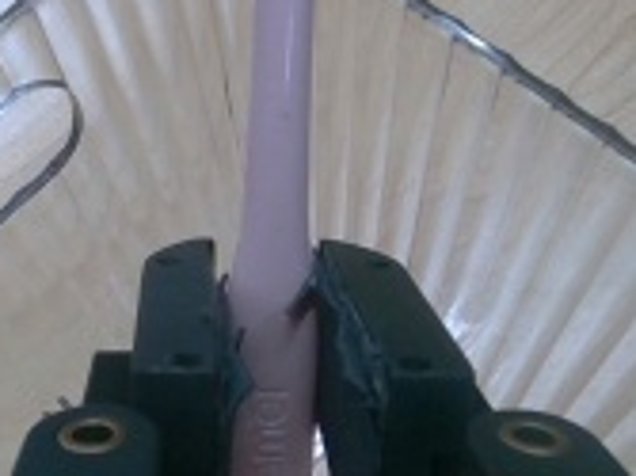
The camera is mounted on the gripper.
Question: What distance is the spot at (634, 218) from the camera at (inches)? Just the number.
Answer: 8.1

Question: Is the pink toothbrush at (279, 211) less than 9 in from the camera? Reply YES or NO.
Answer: YES

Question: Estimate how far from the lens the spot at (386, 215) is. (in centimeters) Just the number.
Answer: 21.0

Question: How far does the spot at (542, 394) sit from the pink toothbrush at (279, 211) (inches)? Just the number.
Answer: 4.3

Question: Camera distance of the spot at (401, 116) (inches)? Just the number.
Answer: 8.9

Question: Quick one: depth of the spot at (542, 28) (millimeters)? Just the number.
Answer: 238

